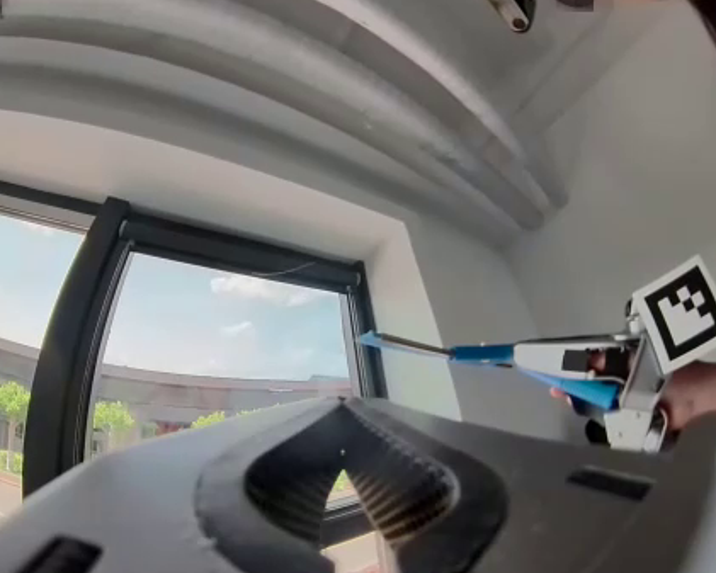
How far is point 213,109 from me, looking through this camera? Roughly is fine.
604 millimeters.
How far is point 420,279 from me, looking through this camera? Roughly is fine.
794 millimeters.
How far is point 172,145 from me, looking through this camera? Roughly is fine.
482 millimeters.
